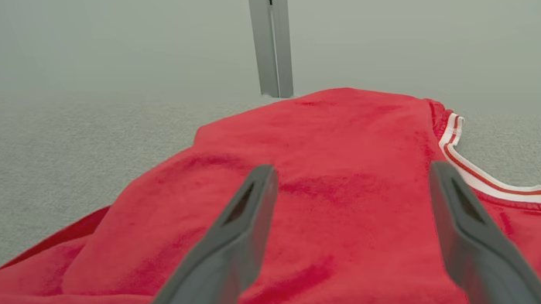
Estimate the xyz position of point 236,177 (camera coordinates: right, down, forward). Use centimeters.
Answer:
(-2.2, 1.8, 27.2)

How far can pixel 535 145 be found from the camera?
33.9cm

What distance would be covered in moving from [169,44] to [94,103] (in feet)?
1.200

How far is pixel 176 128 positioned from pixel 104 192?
0.111 metres

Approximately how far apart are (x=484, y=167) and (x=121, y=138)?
13.87 inches

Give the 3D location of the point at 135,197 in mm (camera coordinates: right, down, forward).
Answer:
(-84, 29, 261)

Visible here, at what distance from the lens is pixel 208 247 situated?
8.1cm

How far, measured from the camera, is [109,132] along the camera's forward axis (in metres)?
0.430

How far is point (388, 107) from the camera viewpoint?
1.165 ft

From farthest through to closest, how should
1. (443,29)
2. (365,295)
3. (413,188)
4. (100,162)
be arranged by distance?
(443,29) > (100,162) > (413,188) > (365,295)

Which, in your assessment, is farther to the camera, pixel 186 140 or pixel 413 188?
pixel 186 140

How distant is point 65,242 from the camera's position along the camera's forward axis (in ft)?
0.874

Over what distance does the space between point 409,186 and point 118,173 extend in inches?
9.76

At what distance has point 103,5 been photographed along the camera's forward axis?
847 mm

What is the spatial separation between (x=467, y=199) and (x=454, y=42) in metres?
0.678

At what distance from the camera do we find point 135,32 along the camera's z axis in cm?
85.5

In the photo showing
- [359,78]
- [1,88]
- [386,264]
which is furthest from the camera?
[1,88]

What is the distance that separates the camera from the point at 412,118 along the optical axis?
0.335 m

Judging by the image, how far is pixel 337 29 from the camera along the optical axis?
2.353ft

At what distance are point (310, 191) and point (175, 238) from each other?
0.304 ft

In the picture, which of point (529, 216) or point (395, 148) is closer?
point (529, 216)

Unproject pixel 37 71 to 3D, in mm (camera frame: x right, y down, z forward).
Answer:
(-539, -190, 990)

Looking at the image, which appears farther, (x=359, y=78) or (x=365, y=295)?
(x=359, y=78)
